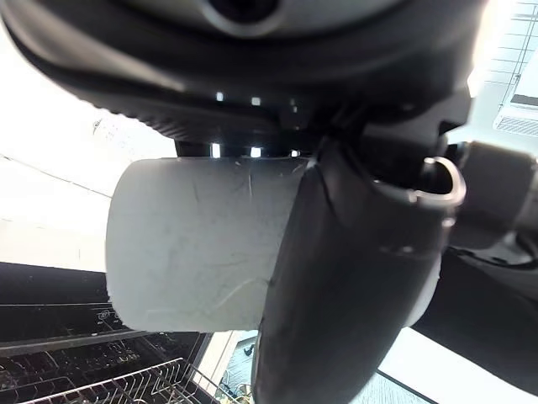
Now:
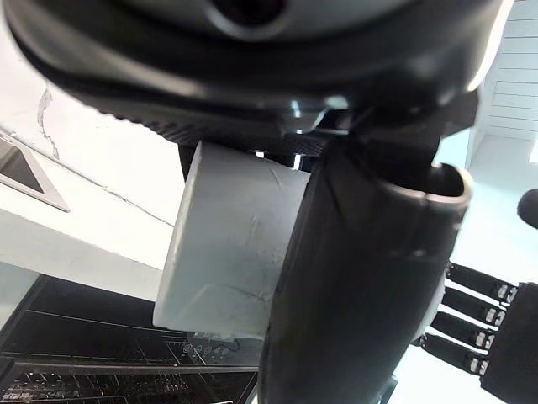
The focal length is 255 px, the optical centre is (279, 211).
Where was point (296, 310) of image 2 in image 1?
on the gripper
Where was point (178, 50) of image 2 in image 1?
on the gripper
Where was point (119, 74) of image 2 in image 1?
on the gripper
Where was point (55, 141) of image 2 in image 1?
out of view
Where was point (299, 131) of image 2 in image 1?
moved
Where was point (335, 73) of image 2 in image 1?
on the gripper
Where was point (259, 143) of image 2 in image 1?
moved
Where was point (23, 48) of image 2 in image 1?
on the gripper
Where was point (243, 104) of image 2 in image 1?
on the gripper
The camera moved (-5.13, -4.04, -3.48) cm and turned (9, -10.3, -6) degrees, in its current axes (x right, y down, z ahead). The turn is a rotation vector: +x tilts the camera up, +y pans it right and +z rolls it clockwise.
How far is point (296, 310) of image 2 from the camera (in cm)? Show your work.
Match in image 1: it moves with the camera, so can't triangulate
Depth by eye ≈ 6.4 cm
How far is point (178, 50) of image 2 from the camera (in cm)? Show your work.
Match in image 1: it moves with the camera, so can't triangulate
Depth by eye ≈ 4.2 cm
